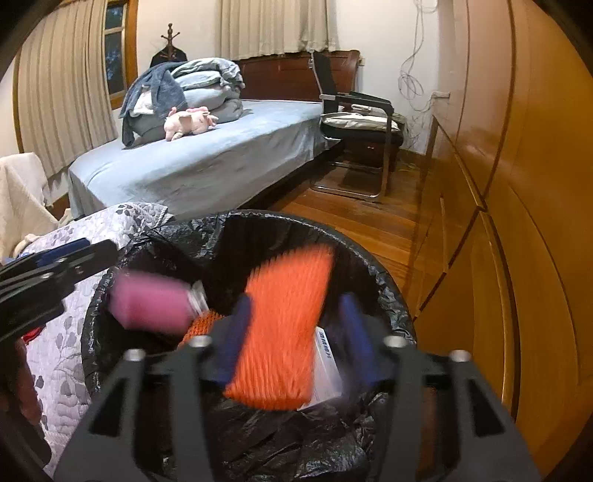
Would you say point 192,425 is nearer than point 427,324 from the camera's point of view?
Yes

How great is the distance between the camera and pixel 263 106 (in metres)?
1.657

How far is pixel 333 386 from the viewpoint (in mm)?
211

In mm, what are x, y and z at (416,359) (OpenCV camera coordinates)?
(40, 39, 62)

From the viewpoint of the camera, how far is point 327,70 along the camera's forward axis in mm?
1146

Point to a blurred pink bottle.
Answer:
(151, 304)

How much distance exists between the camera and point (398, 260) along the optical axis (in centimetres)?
98.1

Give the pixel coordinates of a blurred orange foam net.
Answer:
(285, 327)

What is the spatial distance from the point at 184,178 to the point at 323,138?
1.144 meters

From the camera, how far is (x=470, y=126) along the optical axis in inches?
13.52

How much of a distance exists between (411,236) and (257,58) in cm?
240.0

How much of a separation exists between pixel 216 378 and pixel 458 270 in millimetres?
362

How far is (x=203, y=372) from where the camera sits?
6.5cm

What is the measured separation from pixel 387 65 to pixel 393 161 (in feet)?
3.112

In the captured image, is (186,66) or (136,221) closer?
(136,221)

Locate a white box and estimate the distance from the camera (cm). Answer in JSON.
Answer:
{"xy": [328, 366], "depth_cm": 23.2}

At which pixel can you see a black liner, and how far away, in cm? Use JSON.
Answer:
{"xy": [167, 238], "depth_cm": 26.9}

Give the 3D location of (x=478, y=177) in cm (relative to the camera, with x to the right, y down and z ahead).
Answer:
(30.6, -11.3, 28.4)

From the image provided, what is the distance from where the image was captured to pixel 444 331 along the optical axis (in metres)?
0.258

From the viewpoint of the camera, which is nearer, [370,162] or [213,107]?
[213,107]

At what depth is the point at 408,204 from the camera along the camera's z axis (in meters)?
1.359
